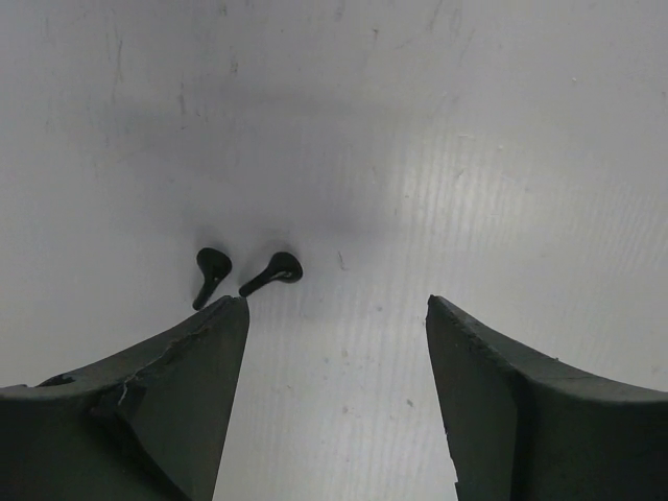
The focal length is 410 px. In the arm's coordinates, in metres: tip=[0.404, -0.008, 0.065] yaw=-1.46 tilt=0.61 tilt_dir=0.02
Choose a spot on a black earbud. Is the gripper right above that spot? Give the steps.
Black earbud: at (284, 268)
Going straight down, the gripper lands at: (329, 266)
Gap right in the picture ≈ -0.021 m
Gap up in the picture ≈ 0.000 m
Picture right, in the arm's axes = (cos(yaw), sin(yaw)) = (cos(-1.46), sin(-1.46)) = (0.111, -0.994)
Picture up, in the arm's axes = (-sin(yaw), cos(yaw)) = (0.994, 0.111)
Move = gap right · picture right + gap up · picture up = -0.021 · (0.111, -0.994) + 0.000 · (0.994, 0.111) = (-0.002, 0.021) m
Target = tip + move = (0.404, -0.008) + (-0.002, 0.021) = (0.402, 0.013) m
Distance to move = √((-0.002)² + 0.021²) = 0.021 m
Lined up (within 0.02 m)? 0.021 ≥ 0.02, so no
